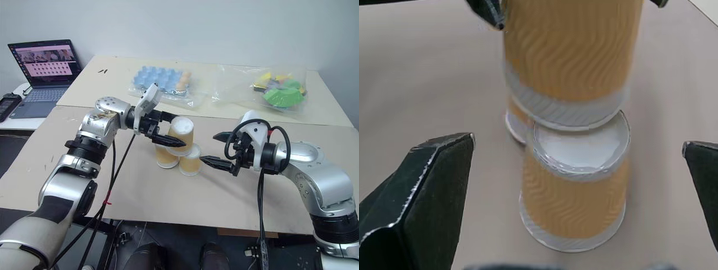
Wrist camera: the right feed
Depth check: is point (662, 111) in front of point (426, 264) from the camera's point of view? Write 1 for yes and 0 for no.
0

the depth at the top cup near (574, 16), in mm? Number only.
120

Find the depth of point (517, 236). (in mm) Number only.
224

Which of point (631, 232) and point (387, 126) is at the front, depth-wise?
point (631, 232)

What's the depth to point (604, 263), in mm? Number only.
212

